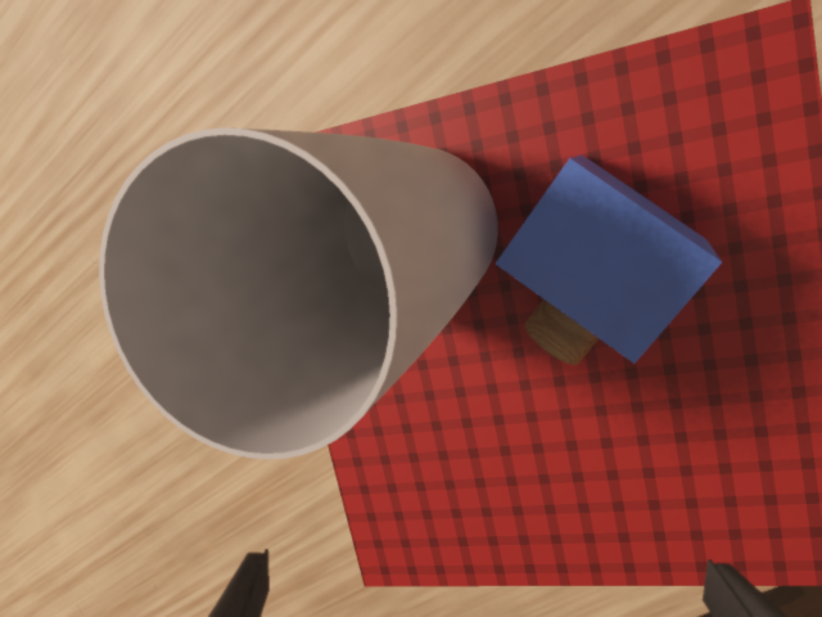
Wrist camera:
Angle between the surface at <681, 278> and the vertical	90 degrees
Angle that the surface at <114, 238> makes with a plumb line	1 degree
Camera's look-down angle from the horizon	67 degrees
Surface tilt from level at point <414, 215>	89 degrees
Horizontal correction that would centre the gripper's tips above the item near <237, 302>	8.3cm
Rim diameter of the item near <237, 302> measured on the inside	8.5cm
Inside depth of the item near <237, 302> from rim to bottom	15.4cm
